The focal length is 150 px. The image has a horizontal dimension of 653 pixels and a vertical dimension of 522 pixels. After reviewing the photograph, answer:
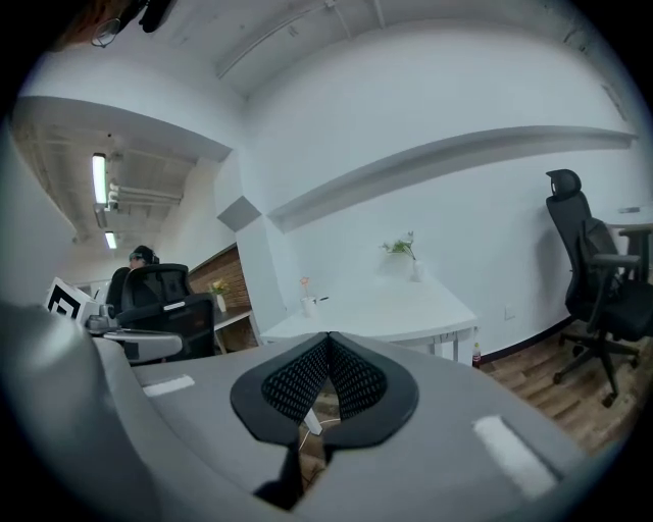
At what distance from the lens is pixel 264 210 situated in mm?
1130

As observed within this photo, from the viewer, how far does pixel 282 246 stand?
122.3 cm

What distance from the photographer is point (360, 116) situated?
778 millimetres

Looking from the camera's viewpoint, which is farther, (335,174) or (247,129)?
(247,129)

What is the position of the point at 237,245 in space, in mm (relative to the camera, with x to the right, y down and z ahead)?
(-909, -137, 1410)

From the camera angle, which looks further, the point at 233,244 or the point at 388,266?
the point at 233,244

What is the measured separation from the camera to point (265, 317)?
1.181m

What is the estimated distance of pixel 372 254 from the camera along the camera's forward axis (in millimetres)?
984

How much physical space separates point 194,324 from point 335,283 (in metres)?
0.883

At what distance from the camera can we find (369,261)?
39.20 inches

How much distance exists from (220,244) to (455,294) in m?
2.147

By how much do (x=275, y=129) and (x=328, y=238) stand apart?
1.057 m

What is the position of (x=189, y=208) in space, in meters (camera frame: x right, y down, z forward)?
(-2.236, -0.814, 1.918)

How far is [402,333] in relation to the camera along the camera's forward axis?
376mm

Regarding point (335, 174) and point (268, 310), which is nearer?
point (335, 174)

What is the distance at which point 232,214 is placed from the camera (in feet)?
3.671

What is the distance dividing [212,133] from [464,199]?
1.910 metres
